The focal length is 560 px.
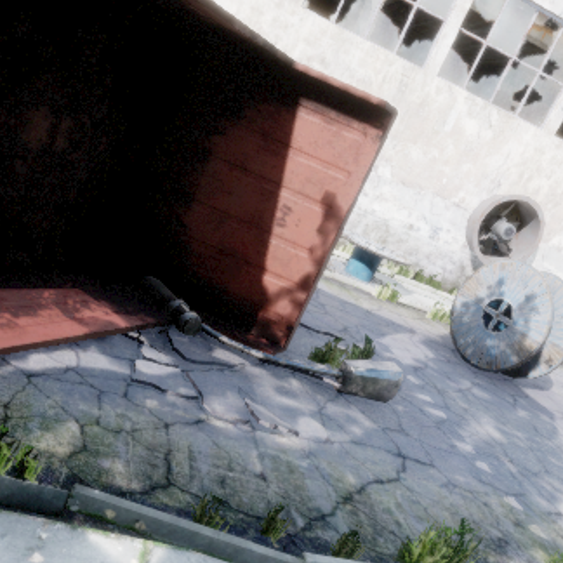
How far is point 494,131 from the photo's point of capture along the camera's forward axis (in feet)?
53.5

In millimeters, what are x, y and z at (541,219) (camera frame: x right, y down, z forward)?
(7549, -1751, 16762)

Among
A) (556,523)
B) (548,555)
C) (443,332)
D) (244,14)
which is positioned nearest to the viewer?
(548,555)

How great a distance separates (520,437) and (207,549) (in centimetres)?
599

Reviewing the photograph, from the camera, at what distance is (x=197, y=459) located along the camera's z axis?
13.7 feet

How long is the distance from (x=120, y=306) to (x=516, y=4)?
858 inches

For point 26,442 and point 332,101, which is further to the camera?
point 332,101

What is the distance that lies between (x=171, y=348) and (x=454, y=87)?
42.4 feet

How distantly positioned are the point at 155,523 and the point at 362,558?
1595mm

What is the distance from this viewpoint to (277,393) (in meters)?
5.88

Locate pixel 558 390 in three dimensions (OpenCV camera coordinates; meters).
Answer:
(5.70, 2.28, 11.71)

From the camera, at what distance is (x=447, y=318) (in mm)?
13292

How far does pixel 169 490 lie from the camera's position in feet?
12.2

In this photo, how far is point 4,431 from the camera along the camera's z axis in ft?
10.5

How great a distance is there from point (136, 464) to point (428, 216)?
1434 cm

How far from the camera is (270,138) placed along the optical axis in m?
6.32

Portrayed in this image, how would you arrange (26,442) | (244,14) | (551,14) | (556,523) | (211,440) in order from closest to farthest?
(26,442)
(211,440)
(556,523)
(244,14)
(551,14)

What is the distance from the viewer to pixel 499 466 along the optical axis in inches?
259

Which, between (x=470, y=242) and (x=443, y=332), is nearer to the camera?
(x=443, y=332)

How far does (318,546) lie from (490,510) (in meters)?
2.44

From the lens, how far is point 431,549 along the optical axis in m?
4.08

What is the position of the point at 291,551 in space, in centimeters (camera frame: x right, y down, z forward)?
(6, 183, 368)

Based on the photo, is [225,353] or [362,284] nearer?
[225,353]
